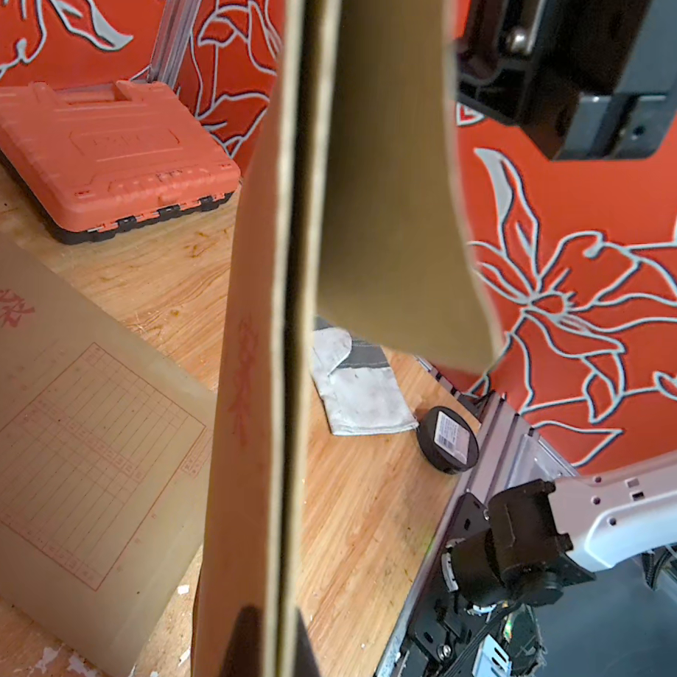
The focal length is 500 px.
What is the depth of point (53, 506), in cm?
39.3
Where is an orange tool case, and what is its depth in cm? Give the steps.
Location: (116, 159)
Endpoints: (8, 166), (225, 152)
Size in the image = √((225 − 8)² + (166 − 152)²) = 217 px
Physical size ≈ 27.2 cm
Distance from the camera = focal length × physical size ÷ size in the image = 500 × 27.2 ÷ 217 = 62.7 cm
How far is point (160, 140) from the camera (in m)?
0.632
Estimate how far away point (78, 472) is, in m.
0.416
